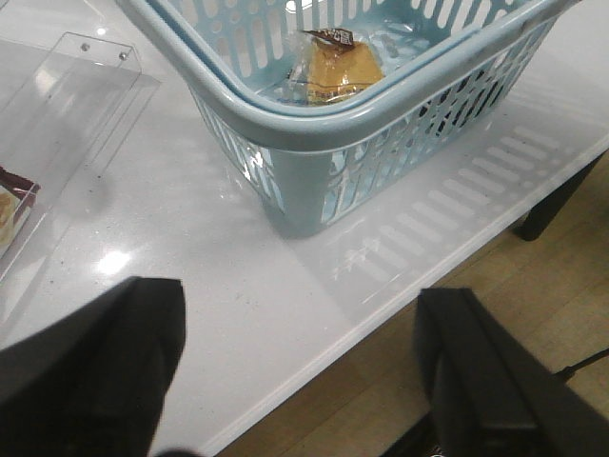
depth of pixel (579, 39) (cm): 51
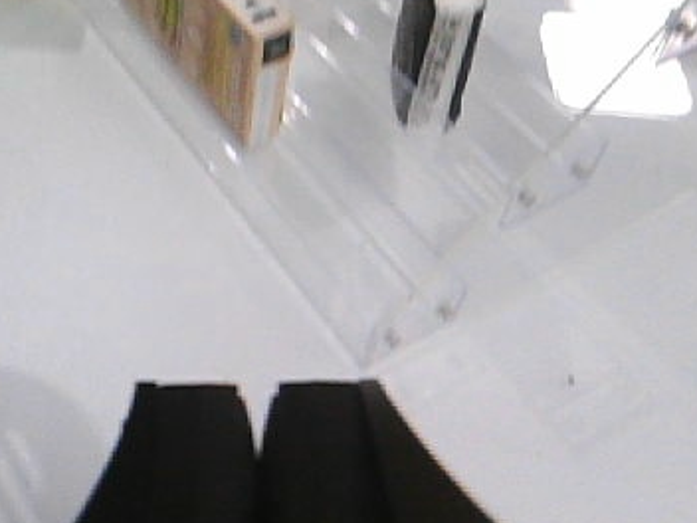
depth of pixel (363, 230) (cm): 50
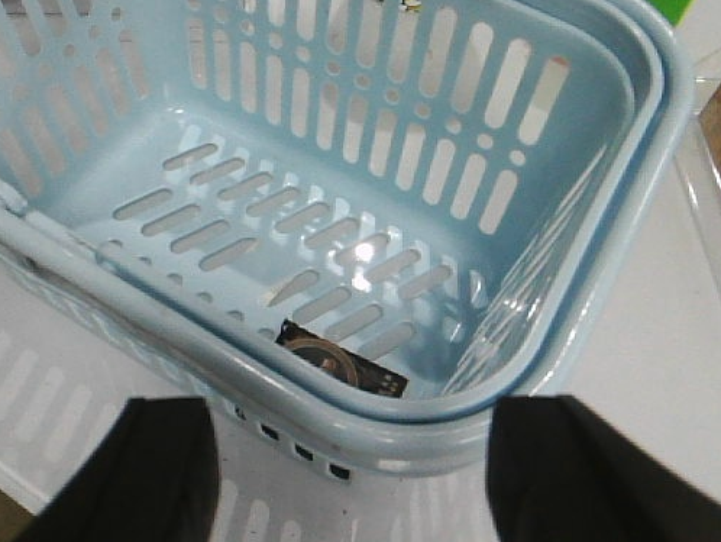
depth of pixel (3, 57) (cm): 34
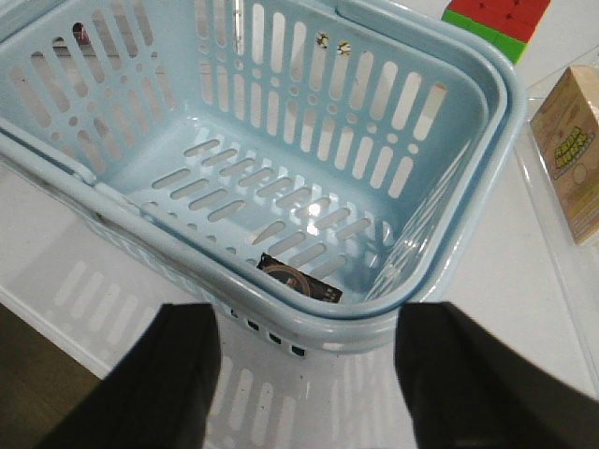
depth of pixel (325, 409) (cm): 35
